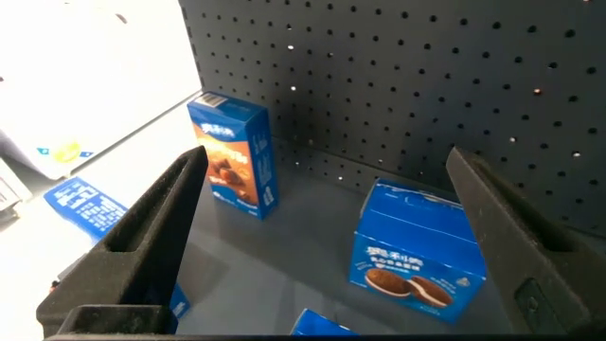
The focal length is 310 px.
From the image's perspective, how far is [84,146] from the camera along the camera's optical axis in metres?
1.903

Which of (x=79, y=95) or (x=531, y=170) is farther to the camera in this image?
(x=79, y=95)

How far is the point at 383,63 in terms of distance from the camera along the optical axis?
319 mm

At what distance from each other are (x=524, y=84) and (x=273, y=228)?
0.305 m

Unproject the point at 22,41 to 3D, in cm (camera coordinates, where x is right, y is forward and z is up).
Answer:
(-142.5, 155.6, 67.6)

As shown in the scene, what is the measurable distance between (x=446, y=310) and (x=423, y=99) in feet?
0.690

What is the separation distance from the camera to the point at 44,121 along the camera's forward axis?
169.3 cm

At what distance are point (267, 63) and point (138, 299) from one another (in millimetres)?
359

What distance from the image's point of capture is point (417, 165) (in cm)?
37.7

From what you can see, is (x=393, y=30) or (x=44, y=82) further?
(x=44, y=82)

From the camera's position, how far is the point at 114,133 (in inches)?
80.72

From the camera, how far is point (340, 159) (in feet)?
1.408

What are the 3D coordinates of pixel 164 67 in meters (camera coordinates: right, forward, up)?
(-1.029, 2.280, 0.791)

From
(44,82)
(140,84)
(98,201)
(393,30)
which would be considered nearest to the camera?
(98,201)

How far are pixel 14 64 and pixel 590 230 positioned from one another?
222.0cm

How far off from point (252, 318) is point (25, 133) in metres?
1.969

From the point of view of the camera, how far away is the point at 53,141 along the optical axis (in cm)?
174.8

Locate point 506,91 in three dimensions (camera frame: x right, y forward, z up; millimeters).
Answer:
(184, 281, 76)

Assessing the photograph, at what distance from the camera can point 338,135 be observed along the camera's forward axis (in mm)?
407

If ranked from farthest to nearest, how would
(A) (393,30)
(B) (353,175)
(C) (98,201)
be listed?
(B) (353,175) → (A) (393,30) → (C) (98,201)

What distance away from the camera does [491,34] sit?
0.260 meters

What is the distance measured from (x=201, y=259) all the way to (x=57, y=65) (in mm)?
1946
